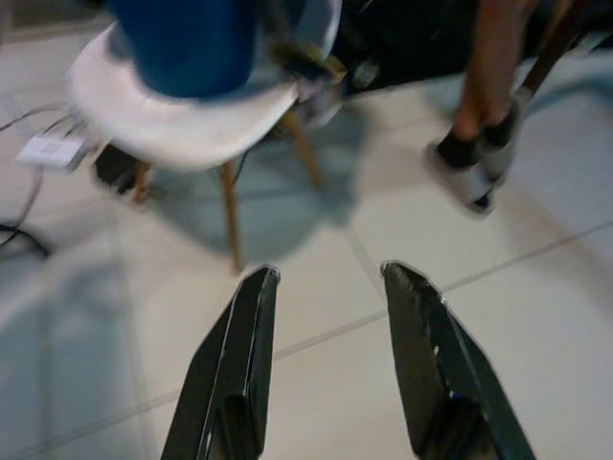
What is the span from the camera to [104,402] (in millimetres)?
842

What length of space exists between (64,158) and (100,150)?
107 mm

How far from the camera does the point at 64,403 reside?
2.753 feet

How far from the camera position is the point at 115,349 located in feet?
2.950

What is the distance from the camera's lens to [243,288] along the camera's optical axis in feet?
0.300

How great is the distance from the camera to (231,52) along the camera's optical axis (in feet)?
2.536

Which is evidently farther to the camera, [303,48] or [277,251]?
[277,251]

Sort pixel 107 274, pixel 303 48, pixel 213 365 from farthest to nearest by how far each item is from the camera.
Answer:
pixel 107 274, pixel 303 48, pixel 213 365

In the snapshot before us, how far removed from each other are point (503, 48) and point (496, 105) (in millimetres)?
170

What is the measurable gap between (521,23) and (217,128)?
723 millimetres

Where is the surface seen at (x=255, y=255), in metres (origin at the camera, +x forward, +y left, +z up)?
(1.069, 0.147, -0.071)

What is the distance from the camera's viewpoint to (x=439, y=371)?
7.1cm

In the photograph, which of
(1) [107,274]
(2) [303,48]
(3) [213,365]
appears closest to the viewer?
(3) [213,365]

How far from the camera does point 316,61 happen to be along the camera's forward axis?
755 mm

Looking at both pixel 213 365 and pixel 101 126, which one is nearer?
pixel 213 365

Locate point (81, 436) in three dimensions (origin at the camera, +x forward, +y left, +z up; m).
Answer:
(0.812, 0.474, -0.432)

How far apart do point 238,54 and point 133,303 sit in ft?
2.094

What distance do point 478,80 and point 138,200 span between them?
99.9cm

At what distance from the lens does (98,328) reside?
3.033ft

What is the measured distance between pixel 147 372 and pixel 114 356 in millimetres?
88

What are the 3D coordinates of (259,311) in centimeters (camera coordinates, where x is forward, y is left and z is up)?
(8.4, 1.1, -1.8)

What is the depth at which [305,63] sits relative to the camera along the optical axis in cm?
75.3

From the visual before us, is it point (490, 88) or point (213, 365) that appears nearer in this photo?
point (213, 365)
